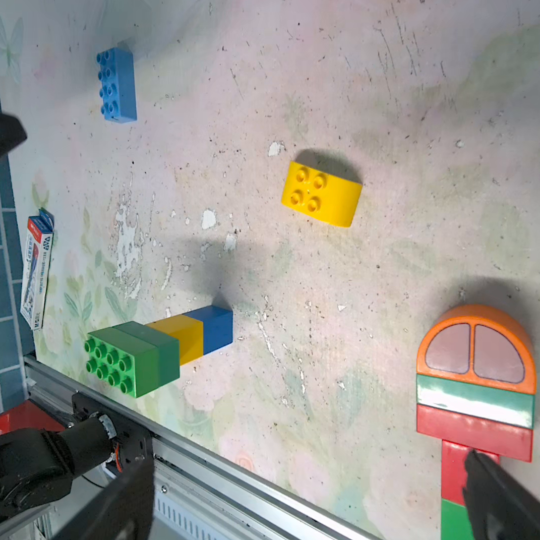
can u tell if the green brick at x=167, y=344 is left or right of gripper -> left
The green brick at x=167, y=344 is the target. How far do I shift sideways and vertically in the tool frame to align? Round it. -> left by 10 cm, then down by 7 cm
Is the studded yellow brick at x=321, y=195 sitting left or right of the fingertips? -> right
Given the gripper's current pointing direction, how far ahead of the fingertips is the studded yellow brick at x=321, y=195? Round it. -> ~18 cm
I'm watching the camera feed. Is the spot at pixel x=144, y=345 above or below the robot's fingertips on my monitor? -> above
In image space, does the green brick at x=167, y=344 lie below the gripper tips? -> no
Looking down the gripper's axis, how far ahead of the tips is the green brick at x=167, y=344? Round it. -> ~15 cm
